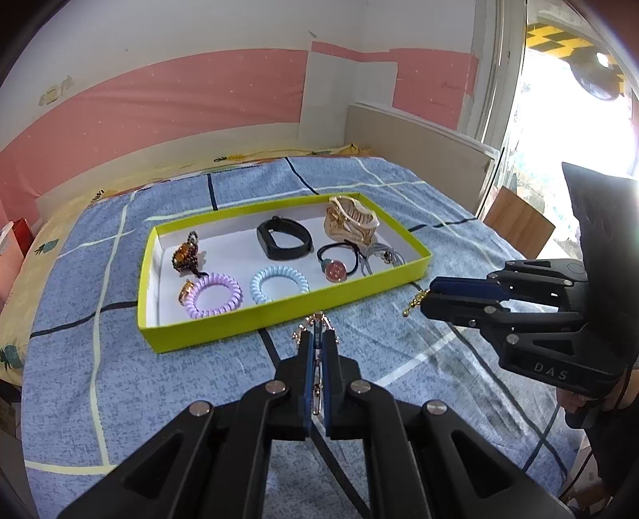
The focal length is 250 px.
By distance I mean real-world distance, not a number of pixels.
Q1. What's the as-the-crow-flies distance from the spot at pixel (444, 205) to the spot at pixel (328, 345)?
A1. Somewhere around 441 mm.

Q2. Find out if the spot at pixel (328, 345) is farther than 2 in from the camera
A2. Yes.

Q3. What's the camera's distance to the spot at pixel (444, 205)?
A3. Looks like 428 mm.

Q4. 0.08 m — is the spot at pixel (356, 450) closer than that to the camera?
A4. No.

